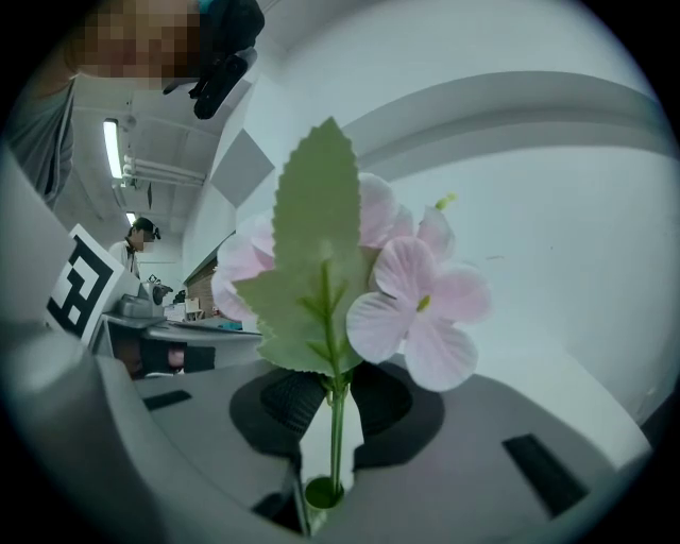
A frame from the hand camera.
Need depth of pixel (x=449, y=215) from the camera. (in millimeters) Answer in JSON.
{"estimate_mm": 351}
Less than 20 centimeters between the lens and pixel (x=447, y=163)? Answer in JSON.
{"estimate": false}
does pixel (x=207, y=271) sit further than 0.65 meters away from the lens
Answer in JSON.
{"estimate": true}
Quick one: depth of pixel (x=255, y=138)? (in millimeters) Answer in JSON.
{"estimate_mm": 430}
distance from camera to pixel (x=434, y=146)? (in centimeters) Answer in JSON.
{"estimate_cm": 34.4}
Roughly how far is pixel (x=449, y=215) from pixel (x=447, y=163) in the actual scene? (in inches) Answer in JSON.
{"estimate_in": 5.8}
